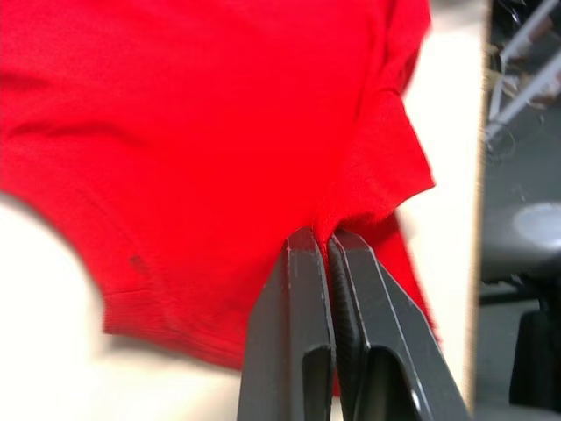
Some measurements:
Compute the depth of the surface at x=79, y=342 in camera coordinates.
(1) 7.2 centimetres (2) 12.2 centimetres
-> 2
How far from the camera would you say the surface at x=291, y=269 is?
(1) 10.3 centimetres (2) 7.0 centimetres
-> 2
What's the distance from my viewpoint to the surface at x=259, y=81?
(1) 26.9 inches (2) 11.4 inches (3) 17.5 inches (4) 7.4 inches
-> 4
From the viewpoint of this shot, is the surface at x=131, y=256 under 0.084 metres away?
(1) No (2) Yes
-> 1
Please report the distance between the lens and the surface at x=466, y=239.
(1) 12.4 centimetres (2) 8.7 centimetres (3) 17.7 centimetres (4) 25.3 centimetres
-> 3
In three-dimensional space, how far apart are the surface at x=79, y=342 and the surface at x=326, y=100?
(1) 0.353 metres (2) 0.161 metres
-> 2
